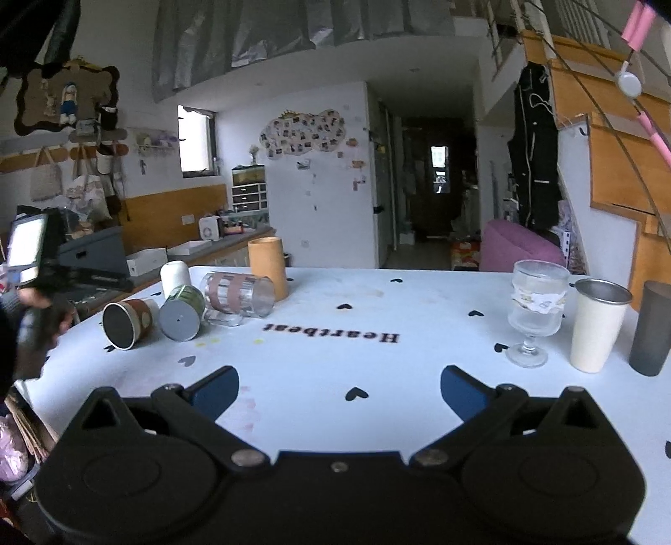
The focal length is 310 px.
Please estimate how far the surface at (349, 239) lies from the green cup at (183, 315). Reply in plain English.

Measured in 3D, the distance from the surface at (349, 239) to the green cup at (183, 315) is 103.6 inches.

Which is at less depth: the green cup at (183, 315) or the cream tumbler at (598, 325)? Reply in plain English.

The green cup at (183, 315) and the cream tumbler at (598, 325) differ in depth, and the closer of them is the cream tumbler.

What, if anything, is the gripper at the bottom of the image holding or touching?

The gripper is not holding or touching any object.

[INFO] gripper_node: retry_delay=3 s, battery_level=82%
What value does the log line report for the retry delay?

The reported retry delay is 3 s.

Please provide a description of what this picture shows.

The picture shows a room with a staircase and a white table decorated with small dark hearts, on which various cups and a stemmed glass are placed along the left and right sides.

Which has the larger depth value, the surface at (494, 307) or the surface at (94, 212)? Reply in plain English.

Checking the surface at (494, 307) against the surface at (94, 212), the farther from the camera turns out to be the surface at (94, 212).

